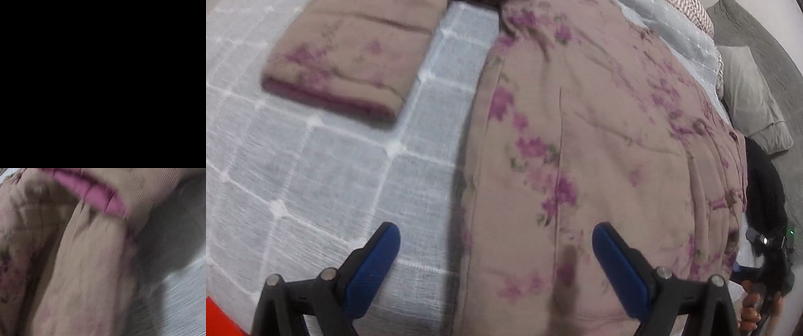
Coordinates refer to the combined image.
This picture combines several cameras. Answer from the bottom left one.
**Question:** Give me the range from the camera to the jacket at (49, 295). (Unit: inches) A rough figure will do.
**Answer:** 5 in

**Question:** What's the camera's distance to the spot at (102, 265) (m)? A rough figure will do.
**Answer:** 0.10 m

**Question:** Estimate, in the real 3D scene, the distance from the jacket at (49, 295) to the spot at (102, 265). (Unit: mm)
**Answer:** 48 mm

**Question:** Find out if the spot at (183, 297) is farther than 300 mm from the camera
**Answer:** nope

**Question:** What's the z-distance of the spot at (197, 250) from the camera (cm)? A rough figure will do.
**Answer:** 14 cm

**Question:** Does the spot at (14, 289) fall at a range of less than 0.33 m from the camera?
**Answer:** yep

